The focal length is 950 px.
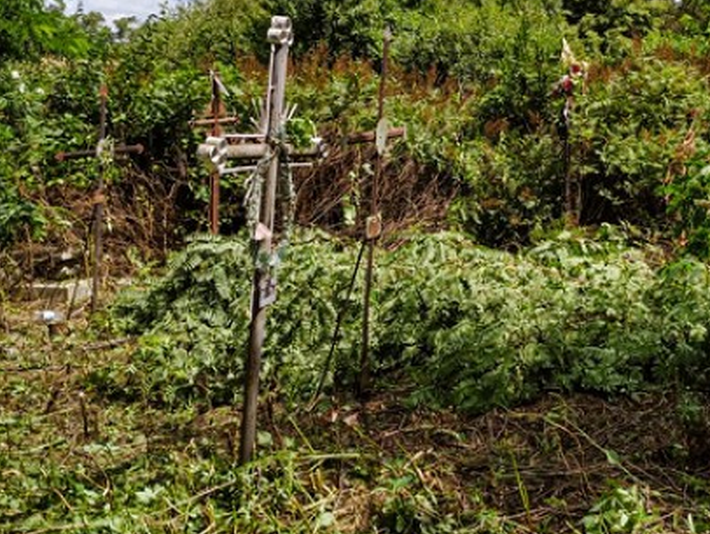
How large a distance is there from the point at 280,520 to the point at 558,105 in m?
6.74

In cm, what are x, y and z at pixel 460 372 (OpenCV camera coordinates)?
(60, 58, 532)

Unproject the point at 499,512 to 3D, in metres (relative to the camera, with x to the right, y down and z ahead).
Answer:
(0.60, 1.01, 3.94)

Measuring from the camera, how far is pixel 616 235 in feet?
27.3

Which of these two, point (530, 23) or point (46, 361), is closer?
point (46, 361)

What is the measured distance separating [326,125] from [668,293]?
427 centimetres

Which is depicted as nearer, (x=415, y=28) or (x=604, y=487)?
(x=604, y=487)

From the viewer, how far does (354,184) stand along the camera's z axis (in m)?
8.54

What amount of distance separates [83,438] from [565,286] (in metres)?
3.46

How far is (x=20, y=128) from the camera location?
8.13 metres

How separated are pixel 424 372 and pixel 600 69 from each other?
6.14 meters

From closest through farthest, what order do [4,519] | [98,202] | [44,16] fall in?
[4,519] < [98,202] < [44,16]

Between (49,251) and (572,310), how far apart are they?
4095mm

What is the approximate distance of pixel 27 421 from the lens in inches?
198

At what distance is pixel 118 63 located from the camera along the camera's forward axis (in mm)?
9987

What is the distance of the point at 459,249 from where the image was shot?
7829 mm

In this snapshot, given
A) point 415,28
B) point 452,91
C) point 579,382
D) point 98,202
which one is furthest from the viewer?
point 415,28

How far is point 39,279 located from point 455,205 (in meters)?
3.62

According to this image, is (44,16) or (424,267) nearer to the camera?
(424,267)

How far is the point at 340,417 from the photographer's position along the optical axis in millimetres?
4883

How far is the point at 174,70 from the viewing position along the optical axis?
32.5 feet

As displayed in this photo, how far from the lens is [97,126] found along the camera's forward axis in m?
8.74

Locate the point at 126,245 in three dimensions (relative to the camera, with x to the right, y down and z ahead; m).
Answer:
(-1.88, -0.19, 8.28)
